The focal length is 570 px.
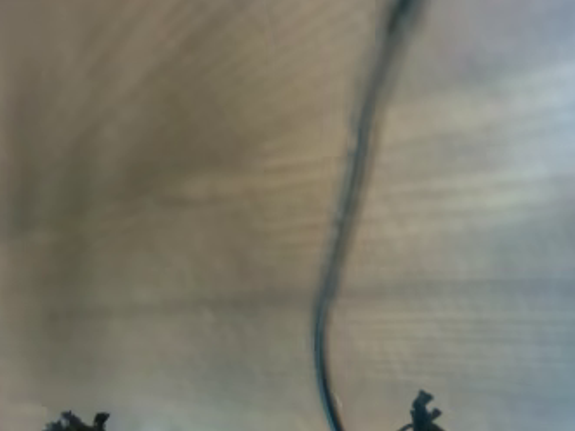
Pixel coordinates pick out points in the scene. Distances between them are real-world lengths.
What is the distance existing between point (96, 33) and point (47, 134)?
4.05 inches

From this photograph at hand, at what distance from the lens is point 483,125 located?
226 millimetres

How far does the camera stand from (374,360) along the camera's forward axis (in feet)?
0.898

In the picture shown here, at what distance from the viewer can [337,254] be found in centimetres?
27.9

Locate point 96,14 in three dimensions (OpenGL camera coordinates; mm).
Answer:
(-126, 131, -370)

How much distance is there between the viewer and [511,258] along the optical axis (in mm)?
227

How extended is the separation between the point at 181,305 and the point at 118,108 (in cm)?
13.6

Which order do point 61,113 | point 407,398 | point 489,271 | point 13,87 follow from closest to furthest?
point 489,271 → point 407,398 → point 61,113 → point 13,87

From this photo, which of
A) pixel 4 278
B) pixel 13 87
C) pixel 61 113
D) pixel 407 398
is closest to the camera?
pixel 407 398

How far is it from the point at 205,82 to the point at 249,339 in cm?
14.9

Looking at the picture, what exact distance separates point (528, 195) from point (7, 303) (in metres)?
0.486

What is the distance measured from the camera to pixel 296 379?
308 millimetres

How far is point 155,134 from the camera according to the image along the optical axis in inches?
13.83

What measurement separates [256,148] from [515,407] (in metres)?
0.173

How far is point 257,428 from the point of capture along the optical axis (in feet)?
1.094

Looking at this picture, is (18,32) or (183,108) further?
(18,32)

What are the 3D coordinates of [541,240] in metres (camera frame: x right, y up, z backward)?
(0.096, -0.010, -0.219)

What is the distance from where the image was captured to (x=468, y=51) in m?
0.226

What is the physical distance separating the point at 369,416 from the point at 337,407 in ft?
0.060

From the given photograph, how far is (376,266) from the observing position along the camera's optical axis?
0.266 m

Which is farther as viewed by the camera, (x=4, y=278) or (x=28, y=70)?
(x=4, y=278)

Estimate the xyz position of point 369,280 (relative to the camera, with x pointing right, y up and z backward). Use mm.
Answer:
(38, -31, -269)

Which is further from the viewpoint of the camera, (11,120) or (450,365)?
(11,120)
